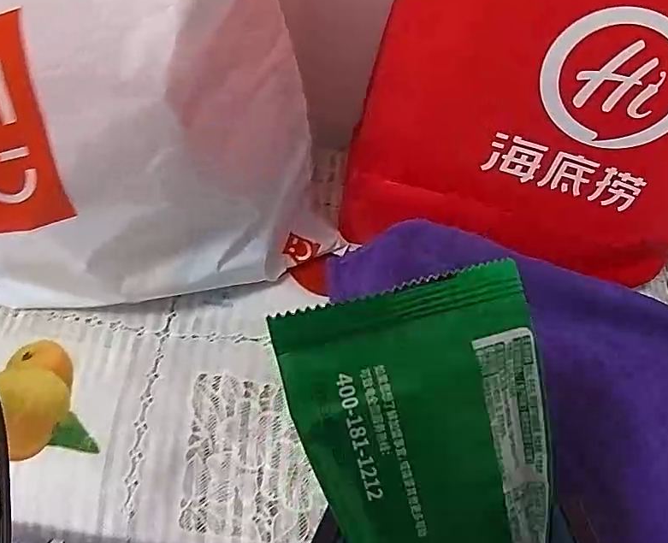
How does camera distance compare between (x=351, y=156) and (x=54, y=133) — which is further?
(x=351, y=156)

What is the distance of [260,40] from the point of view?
0.198m

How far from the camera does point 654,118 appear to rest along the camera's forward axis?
0.755ft

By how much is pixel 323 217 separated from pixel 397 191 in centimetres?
5.2

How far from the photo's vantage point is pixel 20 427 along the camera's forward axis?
8.43 inches

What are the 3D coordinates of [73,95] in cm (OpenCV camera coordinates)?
(-8.4, -5.8, 14.6)

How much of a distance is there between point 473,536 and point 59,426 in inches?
7.97

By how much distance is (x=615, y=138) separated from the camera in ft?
0.802

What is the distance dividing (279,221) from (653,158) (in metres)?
0.206

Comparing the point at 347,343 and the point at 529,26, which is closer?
the point at 347,343

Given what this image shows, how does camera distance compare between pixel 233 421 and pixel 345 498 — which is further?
pixel 233 421

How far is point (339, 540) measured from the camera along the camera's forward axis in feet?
0.316

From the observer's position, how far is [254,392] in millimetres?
250

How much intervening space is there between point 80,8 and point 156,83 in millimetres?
37

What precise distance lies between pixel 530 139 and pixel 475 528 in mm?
212

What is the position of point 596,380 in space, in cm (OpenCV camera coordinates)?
(15.6, 6.3, 28.2)

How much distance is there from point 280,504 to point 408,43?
216 mm

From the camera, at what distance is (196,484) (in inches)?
8.45

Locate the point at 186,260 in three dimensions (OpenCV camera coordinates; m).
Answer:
(-0.069, -0.007, 0.242)

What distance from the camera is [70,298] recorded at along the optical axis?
244 millimetres

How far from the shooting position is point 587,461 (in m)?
0.243

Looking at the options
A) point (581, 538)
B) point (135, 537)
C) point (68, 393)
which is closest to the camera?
point (581, 538)

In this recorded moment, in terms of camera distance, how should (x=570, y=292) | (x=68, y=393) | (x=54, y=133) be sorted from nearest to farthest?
1. (x=54, y=133)
2. (x=68, y=393)
3. (x=570, y=292)
